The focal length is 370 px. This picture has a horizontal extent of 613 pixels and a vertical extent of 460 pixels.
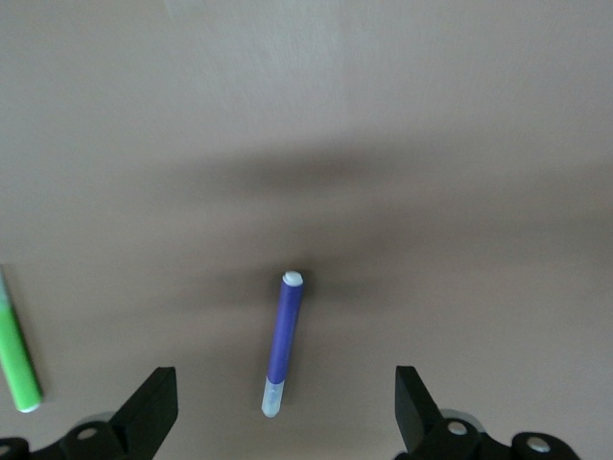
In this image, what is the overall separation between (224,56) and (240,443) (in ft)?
1.033

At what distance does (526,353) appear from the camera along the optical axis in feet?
0.972

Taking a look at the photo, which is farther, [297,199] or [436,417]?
[297,199]

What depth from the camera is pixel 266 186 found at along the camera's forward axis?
0.250m

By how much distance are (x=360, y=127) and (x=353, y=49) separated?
45 mm

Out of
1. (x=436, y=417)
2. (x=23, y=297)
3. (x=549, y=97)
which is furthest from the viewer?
(x=23, y=297)

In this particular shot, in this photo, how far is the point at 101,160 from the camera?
0.800 ft

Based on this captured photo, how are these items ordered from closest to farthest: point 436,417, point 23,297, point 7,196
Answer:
point 436,417, point 7,196, point 23,297

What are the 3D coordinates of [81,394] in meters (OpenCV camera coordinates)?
(-0.190, 0.139, 0.311)

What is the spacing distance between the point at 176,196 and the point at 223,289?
0.249ft

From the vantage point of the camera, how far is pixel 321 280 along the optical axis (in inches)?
10.80

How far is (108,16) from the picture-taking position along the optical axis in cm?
21.5

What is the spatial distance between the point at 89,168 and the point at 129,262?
0.070 m

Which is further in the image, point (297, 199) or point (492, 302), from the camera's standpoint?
point (492, 302)

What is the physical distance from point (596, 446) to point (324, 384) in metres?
0.257

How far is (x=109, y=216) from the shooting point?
10.11 inches

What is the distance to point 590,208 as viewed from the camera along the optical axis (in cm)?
25.4

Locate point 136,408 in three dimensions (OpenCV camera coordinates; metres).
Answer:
(-0.054, 0.057, 0.117)

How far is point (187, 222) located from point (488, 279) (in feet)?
0.730

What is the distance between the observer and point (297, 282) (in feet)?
0.880

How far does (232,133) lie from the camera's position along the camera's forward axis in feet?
0.780

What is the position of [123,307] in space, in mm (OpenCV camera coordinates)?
(-139, 59, 282)
